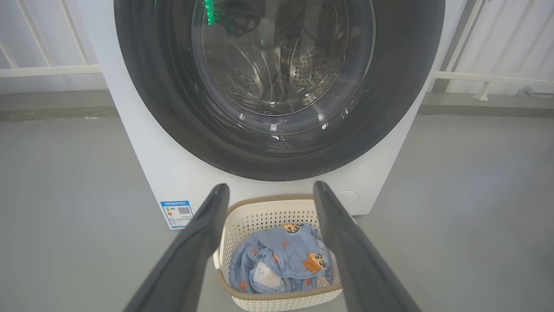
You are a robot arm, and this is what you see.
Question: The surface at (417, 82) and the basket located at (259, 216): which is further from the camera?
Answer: The basket located at (259, 216)

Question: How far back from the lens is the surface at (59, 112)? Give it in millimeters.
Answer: 951 millimeters

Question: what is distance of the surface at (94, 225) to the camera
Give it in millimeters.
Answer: 587 millimeters

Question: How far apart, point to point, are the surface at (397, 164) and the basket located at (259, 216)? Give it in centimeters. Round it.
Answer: 62 centimeters

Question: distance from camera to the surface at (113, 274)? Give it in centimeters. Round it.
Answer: 49 centimeters

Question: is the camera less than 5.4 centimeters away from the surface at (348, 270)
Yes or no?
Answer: No

